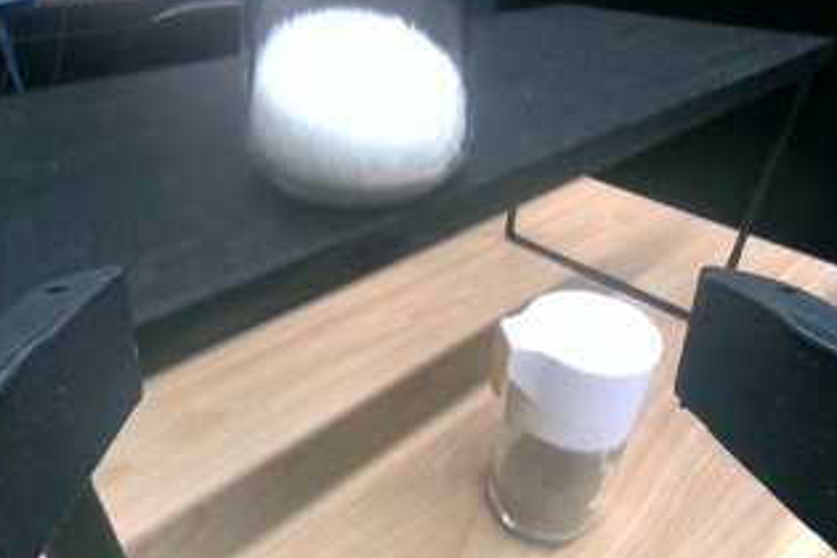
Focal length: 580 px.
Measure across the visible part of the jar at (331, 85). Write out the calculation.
Actual span: about 5.6 cm
Opposite edges: (245, 85), (466, 85)
Apparent span = 466 - 245 = 221 px
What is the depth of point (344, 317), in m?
0.406
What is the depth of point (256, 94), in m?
0.146
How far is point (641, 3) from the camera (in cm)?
102.4
